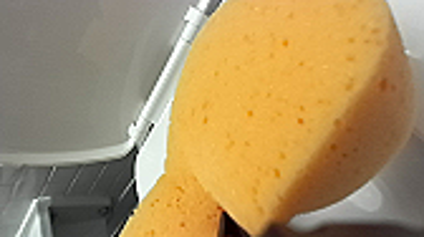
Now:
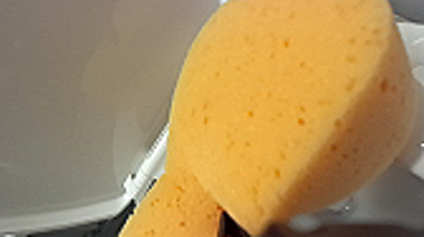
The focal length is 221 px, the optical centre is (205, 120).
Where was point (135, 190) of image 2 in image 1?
[137, 134]
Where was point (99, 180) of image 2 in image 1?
[107, 126]
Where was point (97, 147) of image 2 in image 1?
[104, 96]
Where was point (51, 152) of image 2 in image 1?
[69, 98]
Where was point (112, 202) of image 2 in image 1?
[119, 146]
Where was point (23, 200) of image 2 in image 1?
[49, 138]
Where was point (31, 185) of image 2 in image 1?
[55, 125]
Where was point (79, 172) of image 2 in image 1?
[91, 117]
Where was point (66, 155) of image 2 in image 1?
[81, 101]
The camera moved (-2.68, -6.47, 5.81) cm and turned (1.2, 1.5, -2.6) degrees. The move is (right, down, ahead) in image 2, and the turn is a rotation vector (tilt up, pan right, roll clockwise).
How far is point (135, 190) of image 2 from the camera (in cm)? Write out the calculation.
Same point in image 1: (137, 134)
Lens distortion: small
With the camera's turn undone = (137, 134) rotated by (-1.2, -1.5, 2.6) degrees = (130, 136)
Parallax in y = 136 − 190 = -54 px
Pixels from centre = 136 − 120 = 16 px
Depth = (focal length × move down − pixels from centre × move ahead) ÷ parallax = (221 × (-6.47) − 16 × 5.81) ÷ (-54) = (-1429.87 − 92.96) ÷ (-54) = -1522.83 ÷ (-54) = 28.2 cm
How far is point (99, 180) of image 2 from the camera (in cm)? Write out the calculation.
Same point in image 1: (107, 126)
Lens distortion: small
With the camera's turn undone = (107, 126) rotated by (-1.2, -1.5, 2.6) degrees = (100, 126)
Parallax in y = 126 − 180 = -54 px
Pixels from centre = 126 − 120 = 6 px
Depth = (focal length × move down − pixels from centre × move ahead) ÷ parallax = (221 × (-6.47) − 6 × 5.81) ÷ (-54) = (-1429.87 − 34.86) ÷ (-54) = -1464.73 ÷ (-54) = 27.1 cm
